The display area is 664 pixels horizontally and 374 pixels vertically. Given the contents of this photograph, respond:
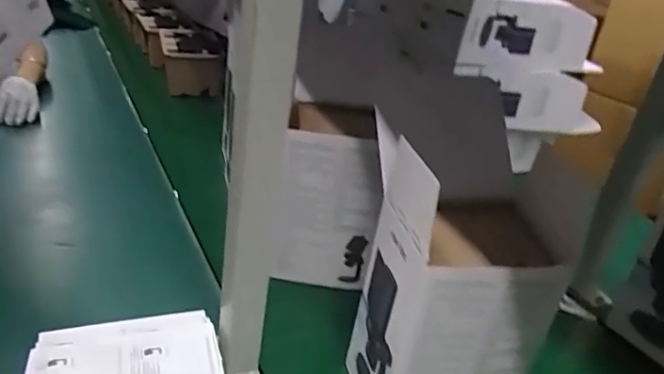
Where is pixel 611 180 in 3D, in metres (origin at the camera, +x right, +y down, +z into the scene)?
(0.386, -0.008, 0.815)

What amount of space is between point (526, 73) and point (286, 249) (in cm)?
60.7

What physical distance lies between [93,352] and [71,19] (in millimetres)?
1521

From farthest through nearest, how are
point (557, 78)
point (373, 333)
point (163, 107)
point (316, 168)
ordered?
point (163, 107)
point (557, 78)
point (316, 168)
point (373, 333)

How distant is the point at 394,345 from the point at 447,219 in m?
0.144

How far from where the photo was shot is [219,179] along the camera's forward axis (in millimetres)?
1596

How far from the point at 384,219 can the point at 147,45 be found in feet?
4.136

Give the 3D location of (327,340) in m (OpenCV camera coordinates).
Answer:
(-0.008, 0.227, 0.819)

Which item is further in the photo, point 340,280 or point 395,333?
point 340,280

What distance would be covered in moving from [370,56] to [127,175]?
0.575 metres

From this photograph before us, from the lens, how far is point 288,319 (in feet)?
2.672

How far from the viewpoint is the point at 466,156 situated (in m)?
0.916

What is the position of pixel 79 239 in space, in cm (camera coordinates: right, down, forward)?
(-55.7, 11.6, 119.0)

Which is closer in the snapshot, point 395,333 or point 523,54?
point 395,333

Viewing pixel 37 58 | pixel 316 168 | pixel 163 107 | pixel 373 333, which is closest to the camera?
pixel 373 333

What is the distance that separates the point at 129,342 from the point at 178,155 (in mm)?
1080

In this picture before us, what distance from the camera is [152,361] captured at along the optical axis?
0.553 m

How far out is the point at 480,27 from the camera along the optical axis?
1.007 m

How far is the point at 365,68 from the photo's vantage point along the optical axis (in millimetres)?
1090

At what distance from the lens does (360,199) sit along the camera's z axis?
2.332 feet

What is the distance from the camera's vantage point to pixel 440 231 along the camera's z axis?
58.6 centimetres

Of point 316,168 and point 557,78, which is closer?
point 316,168

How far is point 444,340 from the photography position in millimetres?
516
